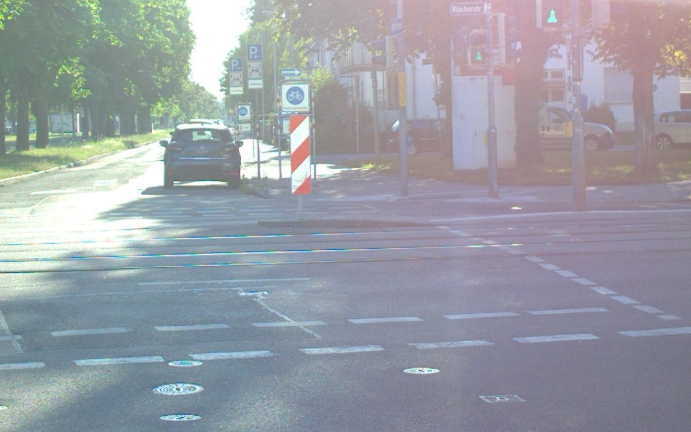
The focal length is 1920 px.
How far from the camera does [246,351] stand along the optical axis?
12.3m

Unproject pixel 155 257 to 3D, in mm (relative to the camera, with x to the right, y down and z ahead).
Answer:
(-1934, 421, 19525)

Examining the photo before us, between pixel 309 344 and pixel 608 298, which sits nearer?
pixel 309 344

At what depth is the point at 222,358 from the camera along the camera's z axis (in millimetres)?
11842

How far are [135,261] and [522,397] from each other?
29.3 ft

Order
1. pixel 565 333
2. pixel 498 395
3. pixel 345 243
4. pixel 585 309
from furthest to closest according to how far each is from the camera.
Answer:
pixel 345 243 > pixel 585 309 > pixel 565 333 > pixel 498 395

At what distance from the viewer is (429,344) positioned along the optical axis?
12361mm

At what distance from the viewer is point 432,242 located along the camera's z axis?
2042 cm

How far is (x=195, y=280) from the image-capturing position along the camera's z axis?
1664cm

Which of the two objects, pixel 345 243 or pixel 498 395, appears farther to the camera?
pixel 345 243

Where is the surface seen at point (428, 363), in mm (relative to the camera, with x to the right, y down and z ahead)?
(501, 882, 11591)

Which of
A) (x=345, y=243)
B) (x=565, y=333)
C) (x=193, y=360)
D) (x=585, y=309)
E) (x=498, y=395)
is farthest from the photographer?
(x=345, y=243)

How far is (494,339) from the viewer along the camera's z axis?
41.3 feet

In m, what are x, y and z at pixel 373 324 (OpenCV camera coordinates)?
(0.19, 0.76, 13.50)

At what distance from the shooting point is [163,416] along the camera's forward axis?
9.83 metres

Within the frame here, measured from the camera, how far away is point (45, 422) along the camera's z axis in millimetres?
9679

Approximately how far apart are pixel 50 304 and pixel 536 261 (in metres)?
5.01

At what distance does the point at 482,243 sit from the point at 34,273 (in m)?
5.06

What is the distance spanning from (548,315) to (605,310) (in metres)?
0.50

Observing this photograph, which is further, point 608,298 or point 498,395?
point 608,298

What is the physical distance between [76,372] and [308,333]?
7.05ft

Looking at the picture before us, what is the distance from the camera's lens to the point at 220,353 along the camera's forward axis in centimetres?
1203

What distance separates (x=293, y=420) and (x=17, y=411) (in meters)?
1.54
